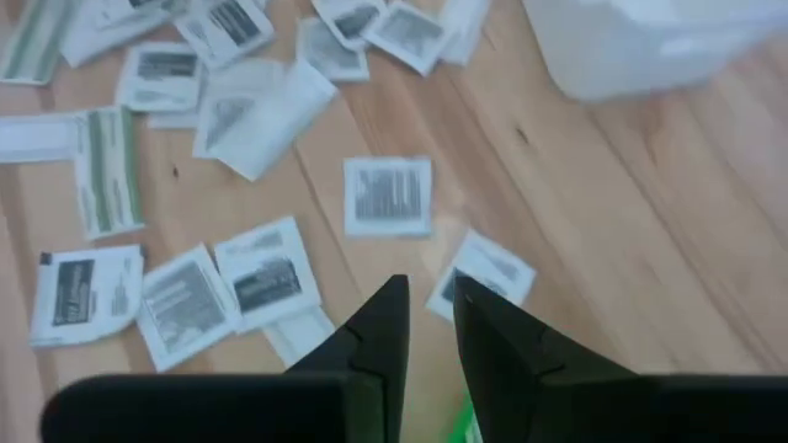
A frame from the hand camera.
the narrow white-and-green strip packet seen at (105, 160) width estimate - 35 mm
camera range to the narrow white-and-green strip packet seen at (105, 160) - 248 mm
